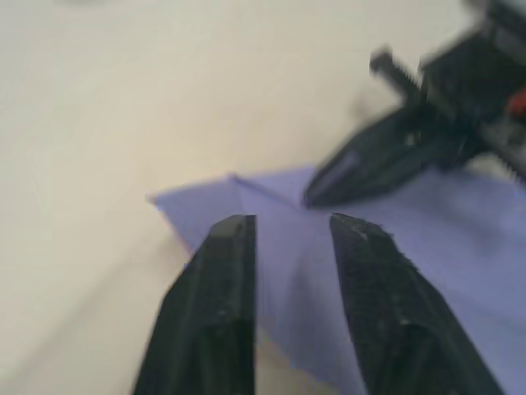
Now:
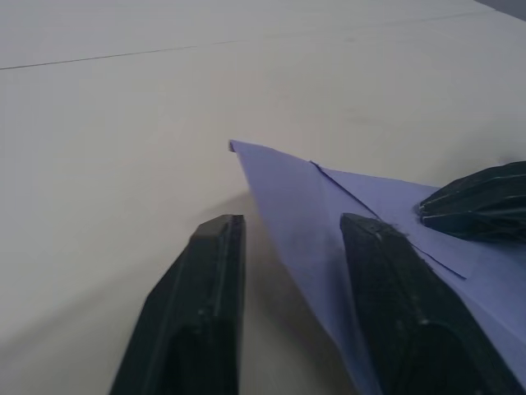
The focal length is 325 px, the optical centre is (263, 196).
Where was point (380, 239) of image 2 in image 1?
on the gripper
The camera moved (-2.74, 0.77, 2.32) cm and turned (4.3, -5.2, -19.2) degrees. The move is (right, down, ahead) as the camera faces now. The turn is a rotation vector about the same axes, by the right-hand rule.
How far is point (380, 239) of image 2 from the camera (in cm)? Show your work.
Same point in image 1: it moves with the camera, so can't triangulate
Estimated depth ≈ 7.3 cm
